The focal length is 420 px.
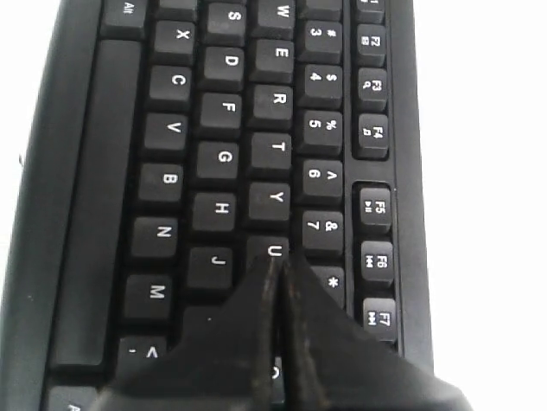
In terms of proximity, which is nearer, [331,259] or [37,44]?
[331,259]

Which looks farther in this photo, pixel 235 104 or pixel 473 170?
pixel 473 170

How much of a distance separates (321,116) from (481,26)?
0.103 meters

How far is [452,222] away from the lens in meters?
0.180

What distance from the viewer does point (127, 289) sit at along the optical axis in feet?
0.463

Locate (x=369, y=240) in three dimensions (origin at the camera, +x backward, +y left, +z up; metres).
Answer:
(-0.150, -0.034, -0.012)

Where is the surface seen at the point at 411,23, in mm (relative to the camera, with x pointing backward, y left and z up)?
(-174, -57, 75)

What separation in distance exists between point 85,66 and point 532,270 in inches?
7.78

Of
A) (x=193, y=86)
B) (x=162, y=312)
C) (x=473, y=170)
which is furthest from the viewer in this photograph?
(x=473, y=170)

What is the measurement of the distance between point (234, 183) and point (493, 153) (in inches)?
4.62

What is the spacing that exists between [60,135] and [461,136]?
163mm

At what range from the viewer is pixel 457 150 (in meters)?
0.186

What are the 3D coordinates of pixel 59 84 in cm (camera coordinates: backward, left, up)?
(-16.0, 8.0, 4.5)

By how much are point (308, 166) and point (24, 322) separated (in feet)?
0.353

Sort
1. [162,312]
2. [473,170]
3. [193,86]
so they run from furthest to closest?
1. [473,170]
2. [193,86]
3. [162,312]

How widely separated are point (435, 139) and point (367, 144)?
0.151ft

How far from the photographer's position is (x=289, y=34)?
167 millimetres

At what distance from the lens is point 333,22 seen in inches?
6.60

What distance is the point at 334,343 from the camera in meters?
0.072

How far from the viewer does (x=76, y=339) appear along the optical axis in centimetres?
13.8

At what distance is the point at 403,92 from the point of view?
0.167 metres

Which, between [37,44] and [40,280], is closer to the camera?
[40,280]

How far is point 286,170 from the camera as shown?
0.505 ft
